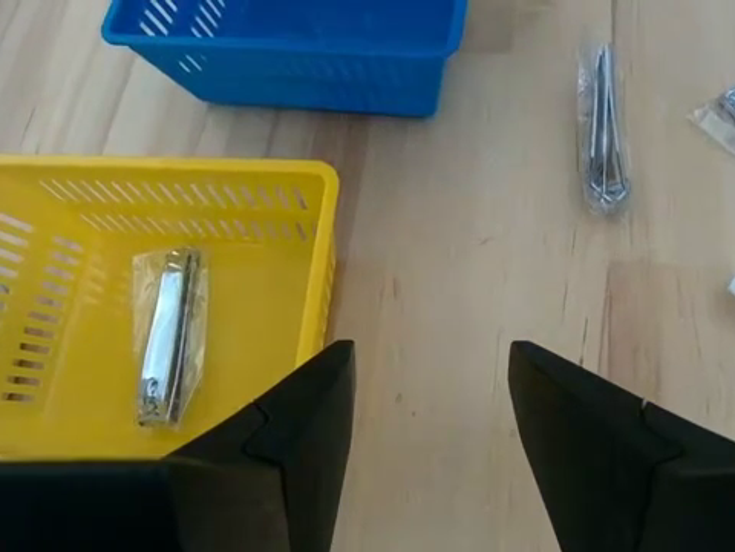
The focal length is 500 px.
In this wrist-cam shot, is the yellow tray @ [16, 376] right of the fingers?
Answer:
No.
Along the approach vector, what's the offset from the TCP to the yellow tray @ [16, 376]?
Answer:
0.086 meters.
